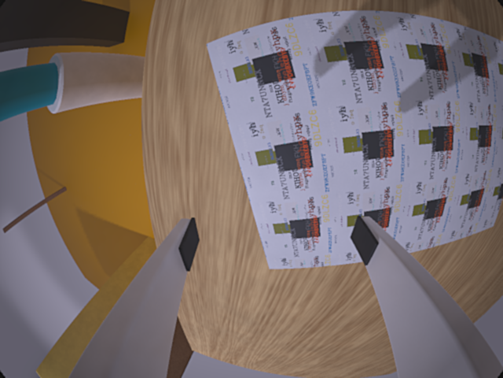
Q: Which horizontal and vertical shift centers the end effector on the point at [406, 64]? A rough figure will do.
A: Jog 9cm right and 9cm up.
Q: how far to the point at [456, 210] from the fingertips
A rough figure will do.
A: About 19cm.
Q: fingertip offset to the sheet of paper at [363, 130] in gripper frame? A rough figure will do.
A: The sheet of paper is 6cm right, 3cm up and 6cm forward.
Q: I want to know the distance between the gripper fingertips and the point at [232, 255]. A rough figure will do.
A: I estimate 13cm.
Q: remaining gripper advance to the point at [406, 64]? A rough figure will do.
A: I'd say 6cm.
